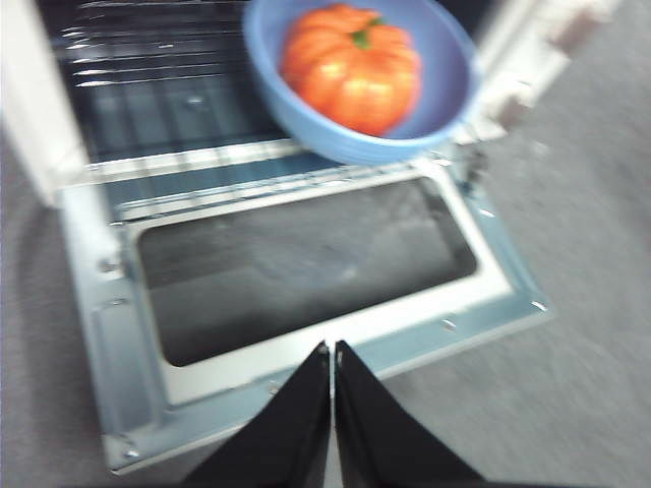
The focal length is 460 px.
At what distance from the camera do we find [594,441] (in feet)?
1.110

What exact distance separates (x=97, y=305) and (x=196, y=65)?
0.217 meters

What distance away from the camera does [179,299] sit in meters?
0.304

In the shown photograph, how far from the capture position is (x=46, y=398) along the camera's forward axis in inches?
10.23

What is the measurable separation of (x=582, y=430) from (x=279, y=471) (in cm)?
34.6

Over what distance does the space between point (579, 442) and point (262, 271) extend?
259 millimetres

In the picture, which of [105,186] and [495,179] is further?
[495,179]

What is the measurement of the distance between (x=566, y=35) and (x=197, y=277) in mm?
290

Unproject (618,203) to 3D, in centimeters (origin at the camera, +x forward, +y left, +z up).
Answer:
(46.6, -28.6, 4.1)

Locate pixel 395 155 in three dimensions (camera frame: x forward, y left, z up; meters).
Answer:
(0.260, -0.035, 0.051)

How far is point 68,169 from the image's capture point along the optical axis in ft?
0.872

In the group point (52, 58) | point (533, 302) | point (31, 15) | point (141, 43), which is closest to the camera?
point (31, 15)

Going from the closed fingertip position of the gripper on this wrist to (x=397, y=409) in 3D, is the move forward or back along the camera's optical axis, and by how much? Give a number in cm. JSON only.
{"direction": "back", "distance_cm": 3.9}

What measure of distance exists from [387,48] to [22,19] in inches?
6.86

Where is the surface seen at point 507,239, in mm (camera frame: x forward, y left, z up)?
(350, -132, 4)

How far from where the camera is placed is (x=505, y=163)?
1.474 ft

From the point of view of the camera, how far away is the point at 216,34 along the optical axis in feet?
1.242

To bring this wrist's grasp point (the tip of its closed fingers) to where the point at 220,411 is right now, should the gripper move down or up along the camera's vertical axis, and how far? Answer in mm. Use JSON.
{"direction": "down", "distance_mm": 58}

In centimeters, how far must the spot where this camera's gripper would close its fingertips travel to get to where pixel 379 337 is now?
16.9

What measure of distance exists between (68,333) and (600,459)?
369 millimetres

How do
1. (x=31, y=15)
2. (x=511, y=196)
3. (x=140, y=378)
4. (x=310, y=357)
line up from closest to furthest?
(x=310, y=357) < (x=31, y=15) < (x=140, y=378) < (x=511, y=196)

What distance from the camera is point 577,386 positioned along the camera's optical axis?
0.356 m

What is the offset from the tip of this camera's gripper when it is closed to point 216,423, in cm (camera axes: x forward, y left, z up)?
(11.7, 6.1, -6.3)

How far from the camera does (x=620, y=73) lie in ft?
1.903

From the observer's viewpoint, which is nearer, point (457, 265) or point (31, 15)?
point (31, 15)

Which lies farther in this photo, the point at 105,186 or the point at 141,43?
the point at 141,43

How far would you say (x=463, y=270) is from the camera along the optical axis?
1.237ft
